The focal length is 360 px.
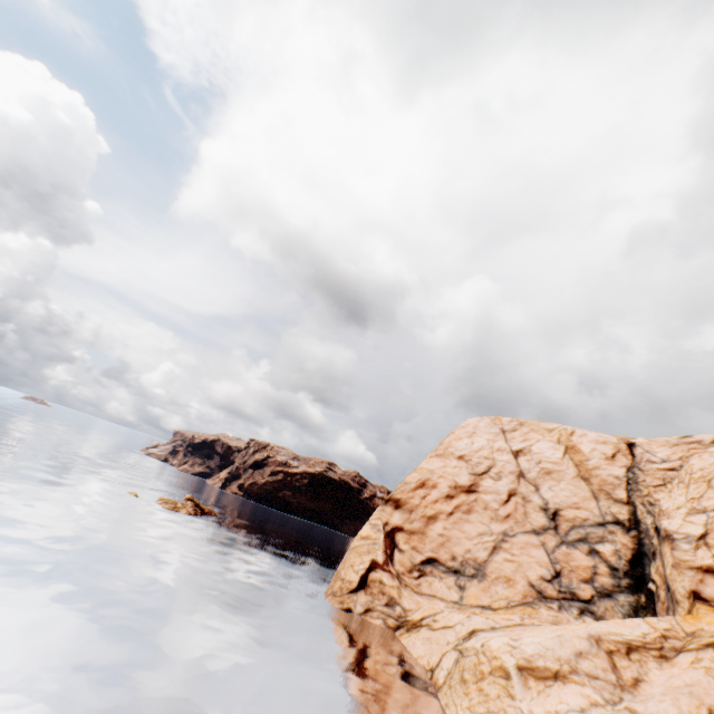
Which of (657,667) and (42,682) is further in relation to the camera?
(657,667)

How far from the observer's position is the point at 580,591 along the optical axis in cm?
3447

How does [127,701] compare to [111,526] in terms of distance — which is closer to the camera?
[127,701]

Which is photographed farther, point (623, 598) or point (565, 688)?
point (623, 598)

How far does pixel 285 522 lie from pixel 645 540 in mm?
61332

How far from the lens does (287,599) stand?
30.6 metres

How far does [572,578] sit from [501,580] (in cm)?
677

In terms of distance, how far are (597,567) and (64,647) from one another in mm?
42407

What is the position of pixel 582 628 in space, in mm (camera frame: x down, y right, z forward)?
(16693, 13882, 21938)

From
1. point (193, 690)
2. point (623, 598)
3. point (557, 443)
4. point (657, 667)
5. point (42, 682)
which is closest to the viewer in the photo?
point (42, 682)

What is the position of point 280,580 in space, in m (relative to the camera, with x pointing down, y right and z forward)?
(22.05, -7.53, 35.19)

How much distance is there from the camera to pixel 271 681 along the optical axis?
18312 millimetres

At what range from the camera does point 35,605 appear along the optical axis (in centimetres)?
1786

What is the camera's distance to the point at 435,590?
39.0 m

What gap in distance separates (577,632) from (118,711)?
78.0 feet

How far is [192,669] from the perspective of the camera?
17.1 metres

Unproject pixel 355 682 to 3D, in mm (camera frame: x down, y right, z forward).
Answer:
(19059, -98, 20922)

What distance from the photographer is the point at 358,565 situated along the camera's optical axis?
37031mm

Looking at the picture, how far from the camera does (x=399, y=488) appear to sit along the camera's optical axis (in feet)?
160

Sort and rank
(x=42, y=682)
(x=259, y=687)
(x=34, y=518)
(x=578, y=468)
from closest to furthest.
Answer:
(x=42, y=682) → (x=259, y=687) → (x=34, y=518) → (x=578, y=468)

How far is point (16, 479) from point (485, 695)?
49.0 m

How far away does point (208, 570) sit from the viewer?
31047 millimetres

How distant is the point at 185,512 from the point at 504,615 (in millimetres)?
41942
